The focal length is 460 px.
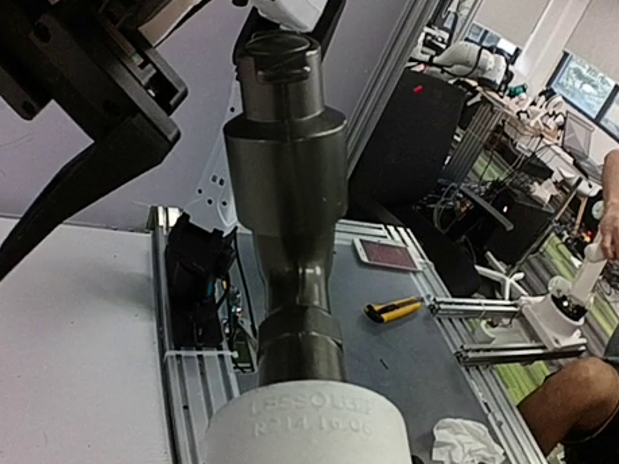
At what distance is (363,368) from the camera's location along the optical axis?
69.2cm

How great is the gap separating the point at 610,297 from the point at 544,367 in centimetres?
339.0

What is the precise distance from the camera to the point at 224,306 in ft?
2.201

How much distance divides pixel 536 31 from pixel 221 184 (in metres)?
5.628

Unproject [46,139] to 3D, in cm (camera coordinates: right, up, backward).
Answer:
(-41.2, 14.6, -63.1)

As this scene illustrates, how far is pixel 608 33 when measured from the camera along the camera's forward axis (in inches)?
174.54

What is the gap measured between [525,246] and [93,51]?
284.0cm

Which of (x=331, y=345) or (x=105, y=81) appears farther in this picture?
(x=105, y=81)

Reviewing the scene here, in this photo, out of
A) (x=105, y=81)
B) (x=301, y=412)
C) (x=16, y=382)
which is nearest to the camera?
(x=301, y=412)

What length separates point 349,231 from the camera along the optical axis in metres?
0.990

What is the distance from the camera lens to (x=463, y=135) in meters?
2.915

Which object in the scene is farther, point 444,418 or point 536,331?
point 536,331

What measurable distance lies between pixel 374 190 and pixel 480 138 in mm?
1607

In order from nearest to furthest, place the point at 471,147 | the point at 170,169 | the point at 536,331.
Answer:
the point at 170,169, the point at 536,331, the point at 471,147

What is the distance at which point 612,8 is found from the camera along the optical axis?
4.321 meters

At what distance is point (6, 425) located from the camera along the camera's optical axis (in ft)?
1.360

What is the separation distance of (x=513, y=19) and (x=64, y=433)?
5587 mm

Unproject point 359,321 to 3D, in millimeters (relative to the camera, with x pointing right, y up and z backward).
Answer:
(85, -153, -772)

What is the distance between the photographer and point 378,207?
1.261 metres

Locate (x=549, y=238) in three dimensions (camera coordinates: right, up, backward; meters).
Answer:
(2.110, -0.046, -3.669)

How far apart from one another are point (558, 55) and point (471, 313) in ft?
18.469

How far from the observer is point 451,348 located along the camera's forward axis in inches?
31.60

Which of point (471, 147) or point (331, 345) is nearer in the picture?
point (331, 345)
